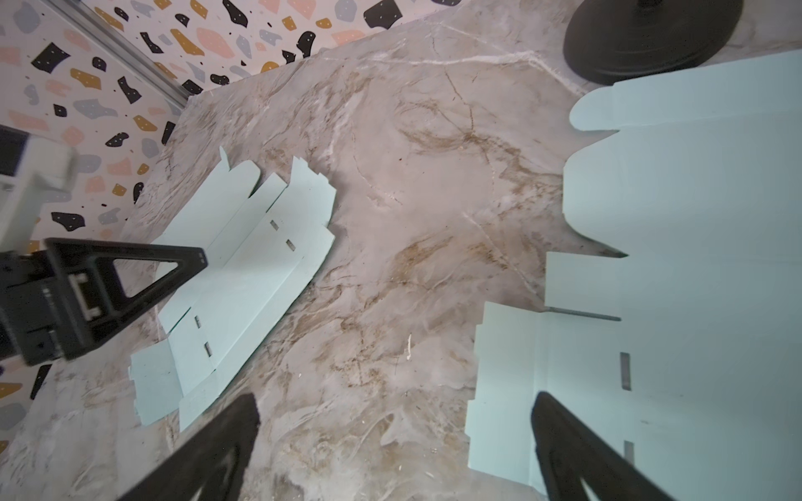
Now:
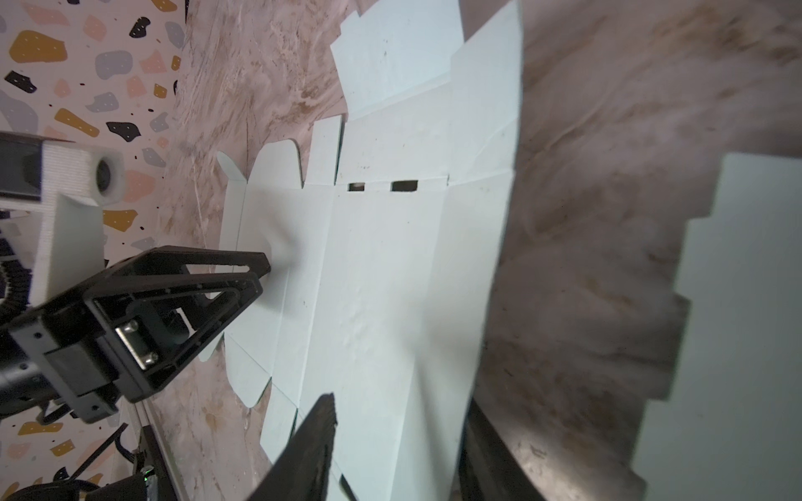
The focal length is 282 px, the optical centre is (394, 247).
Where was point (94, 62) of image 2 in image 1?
[60, 161]
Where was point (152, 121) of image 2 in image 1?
[102, 214]
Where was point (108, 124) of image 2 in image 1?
[53, 214]
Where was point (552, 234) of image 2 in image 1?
[436, 330]
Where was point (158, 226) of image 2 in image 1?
hidden
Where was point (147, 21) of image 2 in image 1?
[125, 136]
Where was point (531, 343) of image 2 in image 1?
[429, 388]
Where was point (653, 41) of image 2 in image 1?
[468, 250]
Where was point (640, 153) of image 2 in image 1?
[467, 294]
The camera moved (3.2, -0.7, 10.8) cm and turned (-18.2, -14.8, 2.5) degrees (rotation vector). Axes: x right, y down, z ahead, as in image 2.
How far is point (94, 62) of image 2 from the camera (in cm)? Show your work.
Match in image 1: (60, 161)
Lens distortion: small, but non-square pixels can throw off triangulation
Estimated depth ≈ 47.1 cm
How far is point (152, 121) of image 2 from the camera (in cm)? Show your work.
Match in image 1: (102, 214)
Lens distortion: small
With the camera's turn undone = (102, 214) rotated by (18.2, 14.8, -2.5) degrees = (206, 143)
Parallax in x = 206 − 152 = 54 px
Pixels from centre = 206 − 394 = -188 px
Depth = (focal length × move right − pixels from centre × move ahead) / parallax = (282 × 3.2 − (-188) × 10.8) / 54 = (902.4 − (-2030.4)) / 54 = 2932.8 / 54 = 54.3 cm
